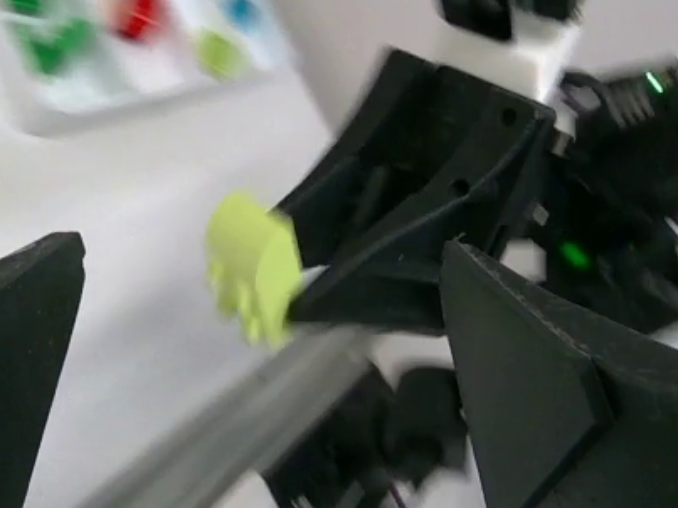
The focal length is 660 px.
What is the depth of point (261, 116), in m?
0.742
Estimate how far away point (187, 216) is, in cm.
59.9
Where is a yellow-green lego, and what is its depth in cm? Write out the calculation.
Location: (256, 266)
Endpoints: (248, 194), (261, 342)
Size in the image = sqrt((261 - 248)**2 + (342 - 194)**2) = 149 px
True size ~ 5.0 cm
Distance from the camera = focal length * true size / size in the image = 660 * 5.0 / 149 = 22.1 cm
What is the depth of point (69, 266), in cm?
14.3
